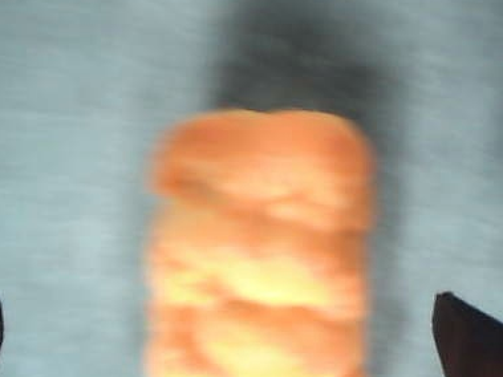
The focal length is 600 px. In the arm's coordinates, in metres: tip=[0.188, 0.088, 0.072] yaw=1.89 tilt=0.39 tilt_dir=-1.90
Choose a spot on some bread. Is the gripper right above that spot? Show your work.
Bread: pixel (260, 307)
Spot straight below the gripper: (236, 297)
Offset right in the picture ~ 0.006 m
Offset up in the picture ~ -0.002 m
Picture right, in the arm's axes = (cos(yaw), sin(yaw)) = (cos(1.89), sin(1.89)) = (-0.314, 0.949)
Picture up, in the arm's axes = (-sin(yaw), cos(yaw)) = (-0.949, -0.314)
Move = offset right * picture right + offset up * picture up = 0.006 * (-0.314, 0.949) + (-0.002) * (-0.949, -0.314) = (0.000, 0.006) m
Goal = tip + move = (0.188, 0.088) + (0.000, 0.006) = (0.188, 0.094) m
Length of the move = sqrt(0.000**2 + 0.006**2) = 0.006 m
Lined up (within 0.02 m)? 0.006 < 0.02, so yes
